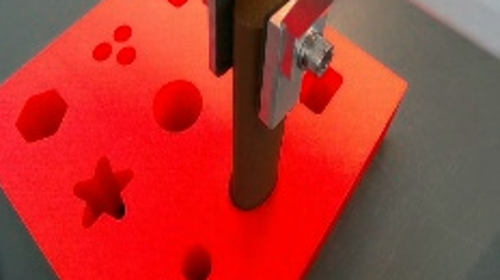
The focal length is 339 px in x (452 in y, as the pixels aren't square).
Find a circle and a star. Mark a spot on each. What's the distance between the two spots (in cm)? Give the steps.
Circle: at (180, 104), depth ≈ 26.1 cm
Star: at (102, 190), depth ≈ 22.5 cm
Difference in the image plane ≈ 6.6 cm
Depth difference = 26.1 - 22.5 = 3.6 cm
Straight-line distance = √(difference in the image plane² + depth difference²) = √(6.6² + 3.6²) = 7.5 cm
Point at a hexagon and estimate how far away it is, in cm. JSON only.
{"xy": [42, 112], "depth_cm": 25.1}
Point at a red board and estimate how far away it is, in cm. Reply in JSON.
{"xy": [89, 98], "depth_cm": 24.2}
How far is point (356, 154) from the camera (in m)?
0.219
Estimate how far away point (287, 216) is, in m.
0.202
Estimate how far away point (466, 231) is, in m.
0.247
